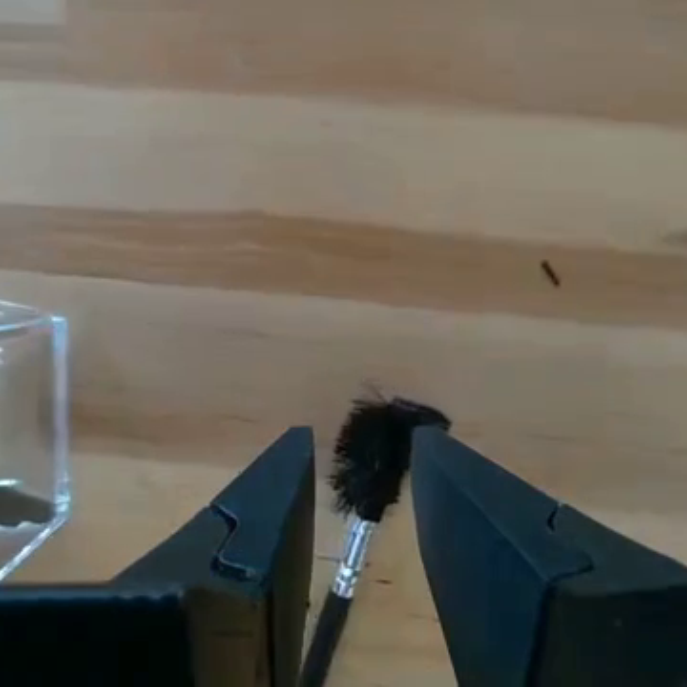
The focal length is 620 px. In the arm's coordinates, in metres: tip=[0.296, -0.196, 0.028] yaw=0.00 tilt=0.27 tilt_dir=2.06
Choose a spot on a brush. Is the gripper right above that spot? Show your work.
Brush: pixel (371, 458)
Going straight down, the gripper lands at: (379, 406)
Offset right in the image ≈ -0.001 m
Offset up in the image ≈ -0.012 m
Image right, in the arm's axes = (cos(yaw), sin(yaw)) = (cos(0.00), sin(0.00)) = (1.000, 0.000)
Image up, in the arm's axes = (-sin(yaw), cos(yaw)) = (0.000, 1.000)
Move = offset right × image right + offset up × image up = -0.001 × (1.000, 0.000) + (-0.012) × (0.000, 1.000) = (-0.001, -0.012) m
Goal = tip + move = (0.296, -0.196) + (-0.001, -0.012) = (0.295, -0.208) m
Distance to move = √((-0.001)² + (-0.012)²) = 0.012 m
Lined up (within 0.02 m)? 0.012 < 0.02, so yes
